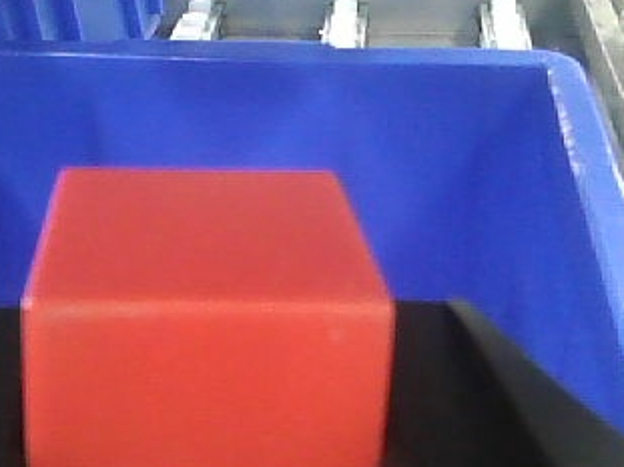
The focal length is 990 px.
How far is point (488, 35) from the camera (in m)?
0.896
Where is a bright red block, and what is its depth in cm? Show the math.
Location: (209, 315)
Opposite edges: (25, 385), (388, 385)
Size in the image = 388 - 25 = 363 px
Actual size ≈ 3.6 cm
Distance = focal length * actual size / size in the image = 990 * 3.6 / 363 = 9.8 cm
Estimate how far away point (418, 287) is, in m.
0.550
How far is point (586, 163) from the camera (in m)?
0.396
